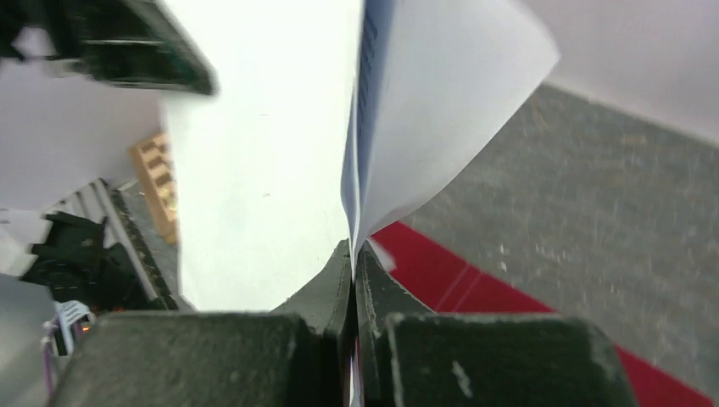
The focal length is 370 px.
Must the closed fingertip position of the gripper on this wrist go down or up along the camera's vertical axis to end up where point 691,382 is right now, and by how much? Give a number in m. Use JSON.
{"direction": "down", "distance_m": 0.153}

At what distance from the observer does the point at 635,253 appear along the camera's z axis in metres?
0.434

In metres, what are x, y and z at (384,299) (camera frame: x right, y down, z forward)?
(0.006, 0.022, 0.085)

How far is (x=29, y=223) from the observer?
41.4cm

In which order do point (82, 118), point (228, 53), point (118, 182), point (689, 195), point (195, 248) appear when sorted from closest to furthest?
point (228, 53) → point (195, 248) → point (689, 195) → point (82, 118) → point (118, 182)

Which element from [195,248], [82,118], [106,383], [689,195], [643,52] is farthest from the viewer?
[82,118]

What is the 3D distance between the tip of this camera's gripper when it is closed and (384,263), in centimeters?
34.4

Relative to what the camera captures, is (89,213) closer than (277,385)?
No

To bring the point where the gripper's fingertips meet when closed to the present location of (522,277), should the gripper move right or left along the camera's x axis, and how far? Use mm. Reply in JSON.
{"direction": "right", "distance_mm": 201}

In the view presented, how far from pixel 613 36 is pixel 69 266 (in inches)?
31.51

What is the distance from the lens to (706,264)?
0.412 metres

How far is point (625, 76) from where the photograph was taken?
22.15 inches

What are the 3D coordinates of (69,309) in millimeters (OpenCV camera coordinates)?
(-427, 155, 537)

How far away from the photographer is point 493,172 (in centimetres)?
55.0

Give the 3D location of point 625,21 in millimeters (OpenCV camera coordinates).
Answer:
(383, -263, 519)

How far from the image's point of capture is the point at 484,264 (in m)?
0.461

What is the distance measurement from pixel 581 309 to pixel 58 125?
852 millimetres

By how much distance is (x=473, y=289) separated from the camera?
0.443m

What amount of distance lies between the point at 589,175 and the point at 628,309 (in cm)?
19.6

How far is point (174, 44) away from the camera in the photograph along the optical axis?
0.185 metres

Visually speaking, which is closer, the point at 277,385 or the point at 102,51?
the point at 277,385

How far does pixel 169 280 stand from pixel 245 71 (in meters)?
0.451

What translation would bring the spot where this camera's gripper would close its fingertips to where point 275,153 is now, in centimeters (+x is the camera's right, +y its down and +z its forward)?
(-4.4, -4.5, 5.3)

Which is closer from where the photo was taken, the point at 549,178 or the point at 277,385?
the point at 277,385

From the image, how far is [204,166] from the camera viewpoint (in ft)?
0.724

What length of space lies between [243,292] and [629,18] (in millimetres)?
624

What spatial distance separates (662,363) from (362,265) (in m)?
0.417
